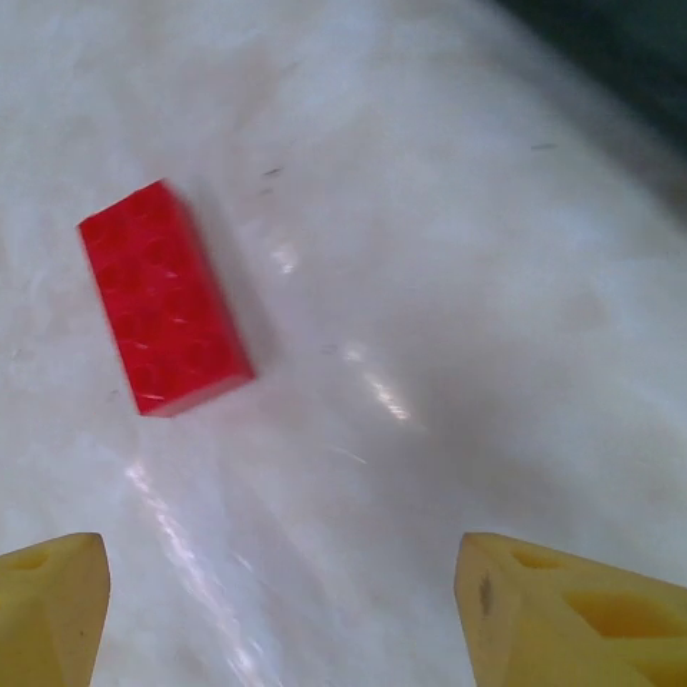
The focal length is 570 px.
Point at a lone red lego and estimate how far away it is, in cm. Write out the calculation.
Pixel: (165, 296)
Edge pixels: (120, 200), (201, 402)
Size in pixels = √((201 - 120)² + (402 - 200)²) = 218 px
Physical size ≈ 6.4 cm
Depth = focal length · physical size / size in pixels = 570 · 6.4 / 218 = 16.7 cm
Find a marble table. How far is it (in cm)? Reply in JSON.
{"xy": [465, 286], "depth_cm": 15.7}
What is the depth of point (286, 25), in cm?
18.4
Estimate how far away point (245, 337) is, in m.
0.172
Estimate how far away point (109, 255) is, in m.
0.164
